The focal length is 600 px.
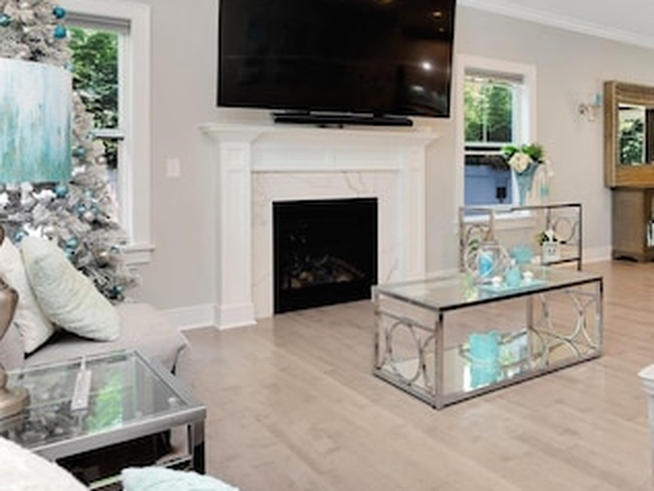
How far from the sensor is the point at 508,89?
5727mm

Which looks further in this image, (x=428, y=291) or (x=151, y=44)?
(x=151, y=44)

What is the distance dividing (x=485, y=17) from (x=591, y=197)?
238 centimetres

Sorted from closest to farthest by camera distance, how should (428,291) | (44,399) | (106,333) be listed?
(44,399) < (106,333) < (428,291)

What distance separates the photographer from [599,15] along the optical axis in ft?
18.4

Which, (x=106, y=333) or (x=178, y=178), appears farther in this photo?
(x=178, y=178)

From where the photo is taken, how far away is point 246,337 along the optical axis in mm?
4107

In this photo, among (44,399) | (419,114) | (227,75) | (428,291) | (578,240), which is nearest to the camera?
(44,399)

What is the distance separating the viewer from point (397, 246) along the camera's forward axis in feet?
16.7

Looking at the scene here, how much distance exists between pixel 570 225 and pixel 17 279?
5090 mm

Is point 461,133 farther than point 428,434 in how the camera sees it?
Yes

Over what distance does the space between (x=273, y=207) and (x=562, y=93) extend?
3.41 metres

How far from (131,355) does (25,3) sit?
2.09m

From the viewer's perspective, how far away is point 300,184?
15.3 ft

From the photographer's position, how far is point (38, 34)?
10.7 feet

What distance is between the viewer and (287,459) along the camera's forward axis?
243 cm

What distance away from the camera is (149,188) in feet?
13.8

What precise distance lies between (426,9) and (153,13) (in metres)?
1.96

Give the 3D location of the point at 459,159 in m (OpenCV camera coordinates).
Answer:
(1.23, -0.79, 5.37)

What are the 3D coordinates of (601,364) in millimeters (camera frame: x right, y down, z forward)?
(1503, 655, 3124)

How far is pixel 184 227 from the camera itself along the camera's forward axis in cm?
436

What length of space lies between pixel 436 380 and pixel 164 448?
1135 millimetres

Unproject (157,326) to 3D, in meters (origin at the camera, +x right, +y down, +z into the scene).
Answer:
(-0.65, 0.31, 2.68)
